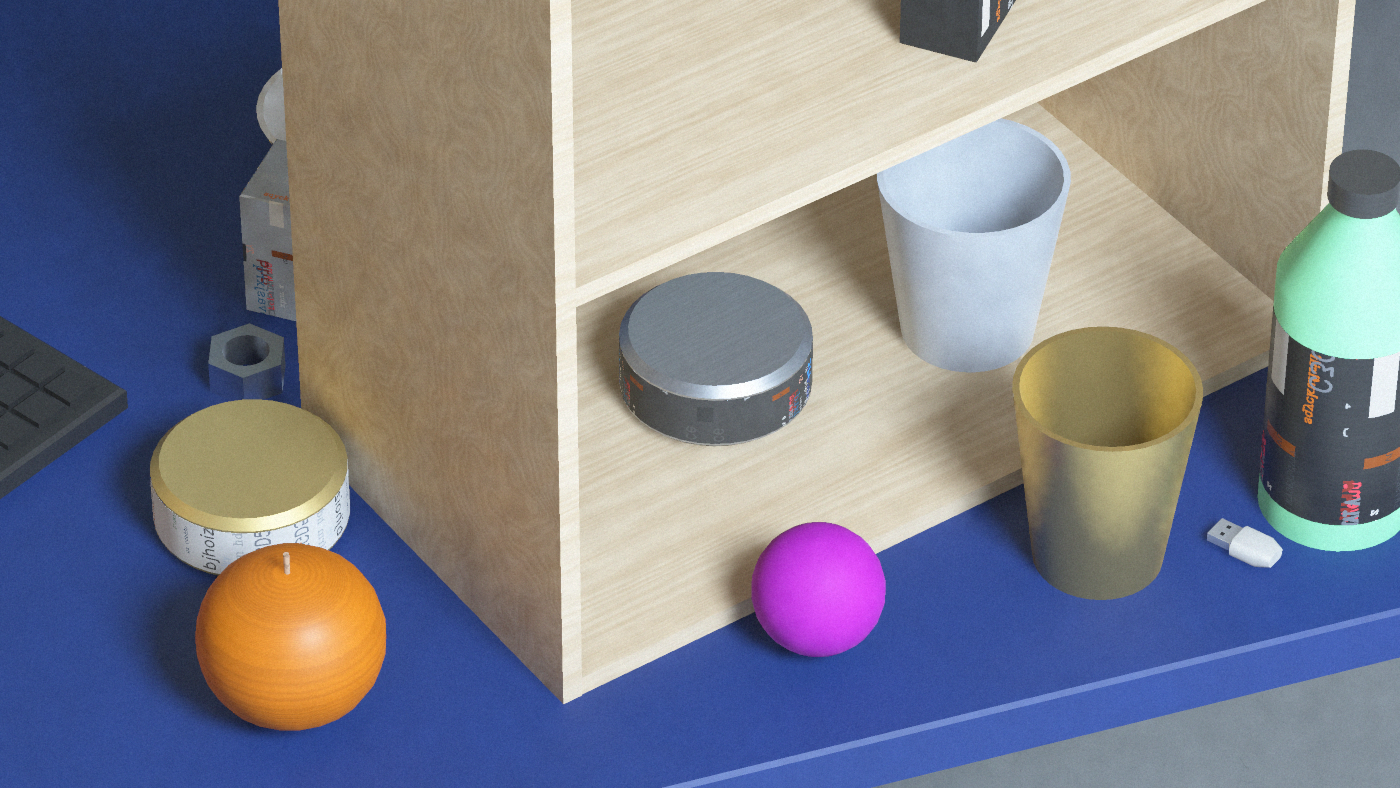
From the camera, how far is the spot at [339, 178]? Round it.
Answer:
roughly 2.5 meters
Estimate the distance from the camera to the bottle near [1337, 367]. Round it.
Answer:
roughly 2.5 meters
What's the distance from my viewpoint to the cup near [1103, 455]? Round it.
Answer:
roughly 2.5 meters
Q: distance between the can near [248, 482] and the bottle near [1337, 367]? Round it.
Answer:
roughly 0.5 meters
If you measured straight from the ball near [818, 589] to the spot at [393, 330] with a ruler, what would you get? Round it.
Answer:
roughly 0.2 meters
